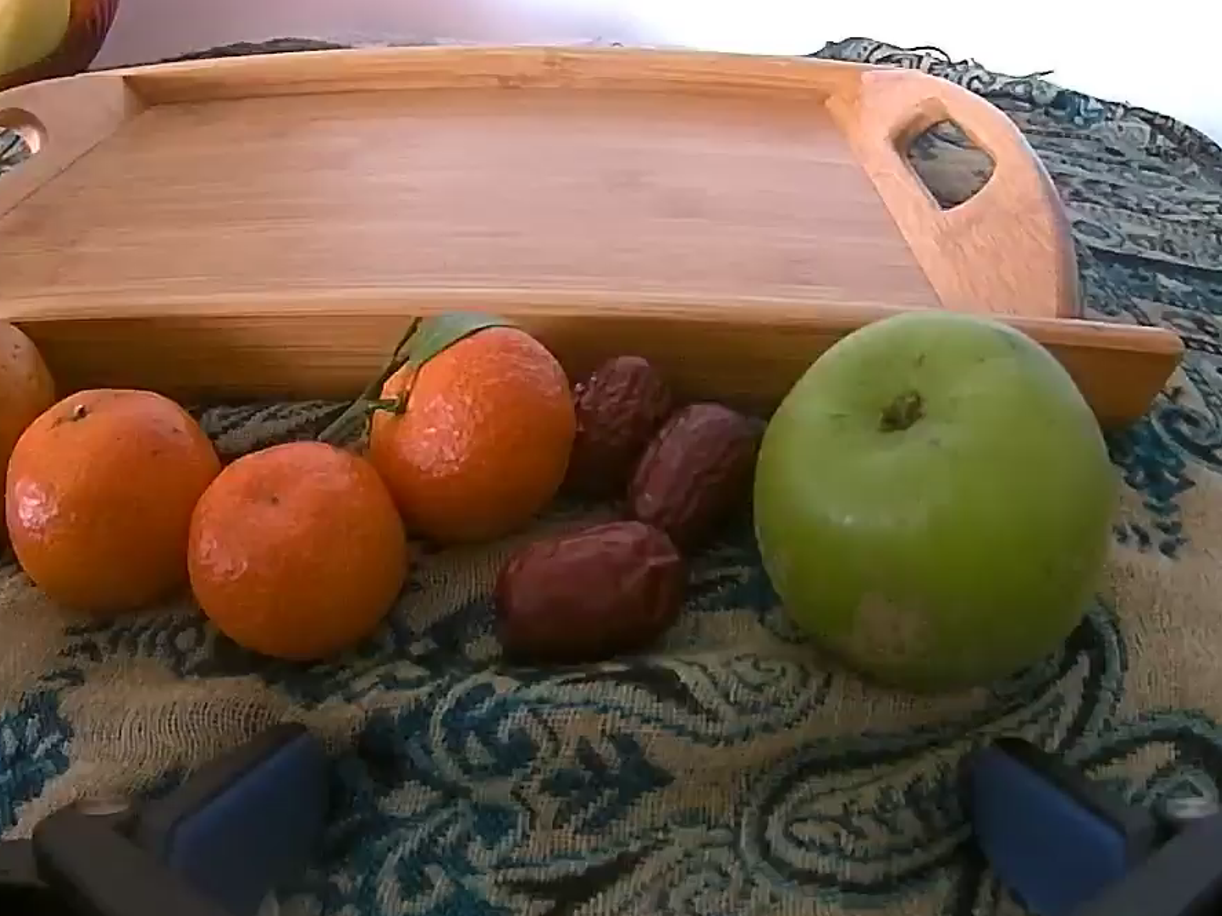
(1) Set the gripper width for the green apple at x=934, y=477: how wide is it? I need it in inches. Tell me briefly.
Solution: To grasp the green apple at x=934, y=477, the gripper must open about 2.2 in.
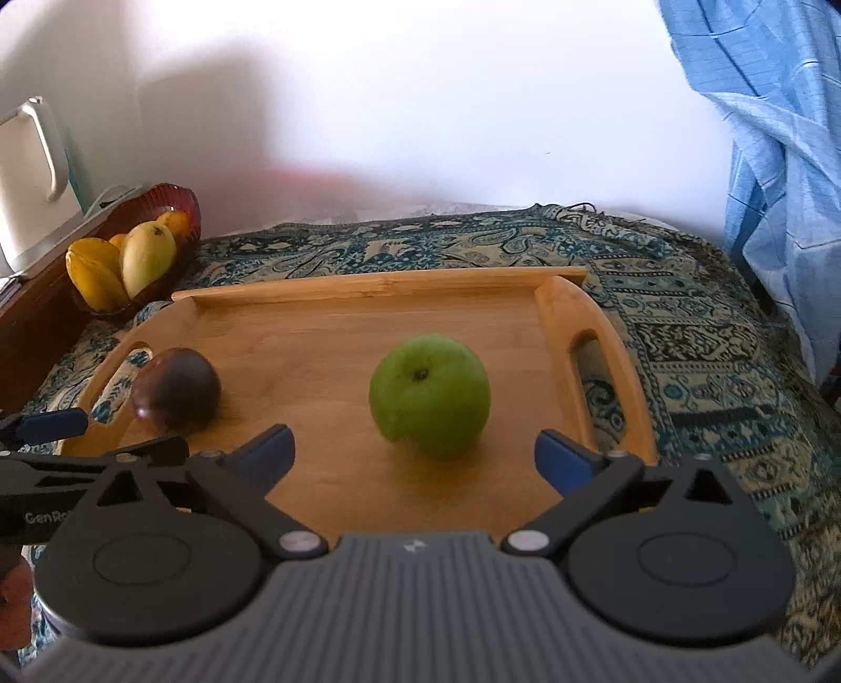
(2) Set the gripper width for the round green apple at x=430, y=387: how wide is it? I need it in inches. Tell me briefly.
Solution: To grasp the round green apple at x=430, y=387, the gripper must open about 2.2 in.
